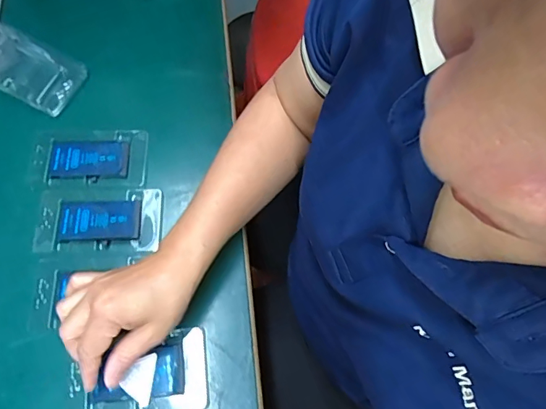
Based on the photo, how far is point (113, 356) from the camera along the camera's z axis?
0.36 meters

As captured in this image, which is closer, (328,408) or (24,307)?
(24,307)

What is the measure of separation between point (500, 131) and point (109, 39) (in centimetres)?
57.8

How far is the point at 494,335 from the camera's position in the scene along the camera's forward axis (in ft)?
0.66

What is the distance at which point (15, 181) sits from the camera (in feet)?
1.55

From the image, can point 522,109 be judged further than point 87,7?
No

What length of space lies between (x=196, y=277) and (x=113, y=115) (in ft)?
0.83

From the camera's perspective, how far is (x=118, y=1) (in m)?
0.59

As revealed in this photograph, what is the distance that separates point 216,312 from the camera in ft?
1.41

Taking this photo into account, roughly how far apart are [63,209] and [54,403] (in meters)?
0.19

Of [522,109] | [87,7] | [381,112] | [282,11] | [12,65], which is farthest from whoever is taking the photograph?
[282,11]

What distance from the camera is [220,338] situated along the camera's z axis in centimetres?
42.3

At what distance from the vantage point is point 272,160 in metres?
0.42

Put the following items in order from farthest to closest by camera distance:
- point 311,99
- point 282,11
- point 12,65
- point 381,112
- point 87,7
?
point 282,11 > point 87,7 > point 12,65 > point 311,99 > point 381,112

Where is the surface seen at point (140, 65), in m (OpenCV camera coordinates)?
(-0.171, -0.178, 0.557)

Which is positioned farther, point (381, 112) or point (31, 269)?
point (31, 269)

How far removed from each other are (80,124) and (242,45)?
541mm

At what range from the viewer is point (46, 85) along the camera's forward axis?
0.51 m

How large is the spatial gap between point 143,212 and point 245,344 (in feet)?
0.57

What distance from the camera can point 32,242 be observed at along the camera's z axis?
0.44m

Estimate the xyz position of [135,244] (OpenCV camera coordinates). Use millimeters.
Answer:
(-142, 42, 447)

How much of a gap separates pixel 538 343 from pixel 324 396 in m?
0.44

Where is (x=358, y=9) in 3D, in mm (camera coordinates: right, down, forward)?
(50, -115, 260)
